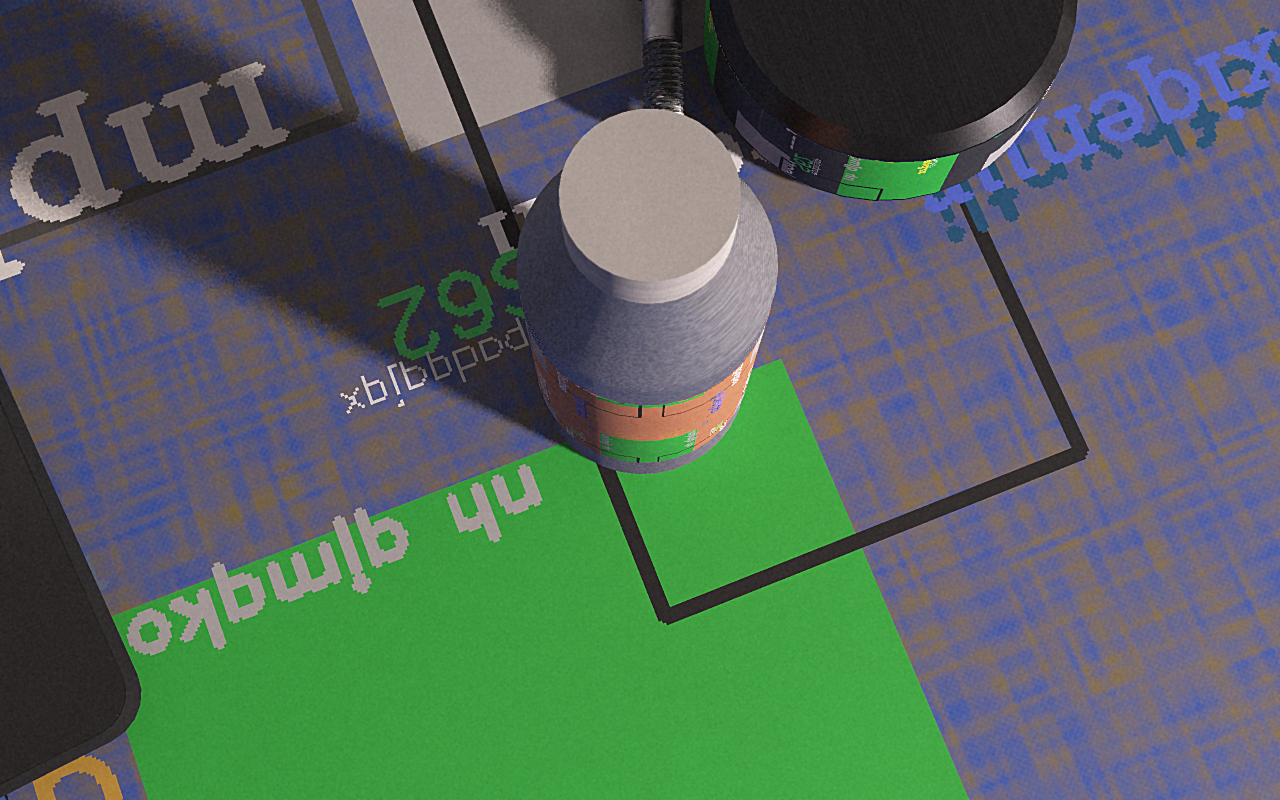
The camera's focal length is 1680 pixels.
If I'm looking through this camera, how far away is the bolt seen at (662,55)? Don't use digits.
sixteen inches
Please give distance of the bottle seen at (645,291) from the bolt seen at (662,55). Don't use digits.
five inches
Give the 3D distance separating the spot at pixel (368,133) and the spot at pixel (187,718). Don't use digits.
six inches
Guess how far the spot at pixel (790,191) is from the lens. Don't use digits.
sixteen inches
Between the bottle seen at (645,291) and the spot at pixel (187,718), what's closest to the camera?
the bottle seen at (645,291)
